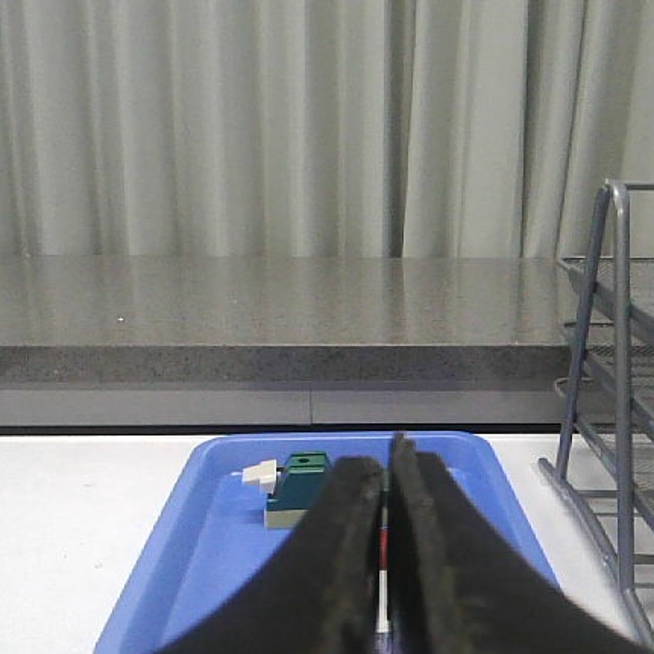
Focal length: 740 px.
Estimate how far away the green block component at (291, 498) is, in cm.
55.9
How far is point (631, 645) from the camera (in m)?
0.07
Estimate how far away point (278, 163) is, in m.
1.24
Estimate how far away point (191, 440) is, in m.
0.74
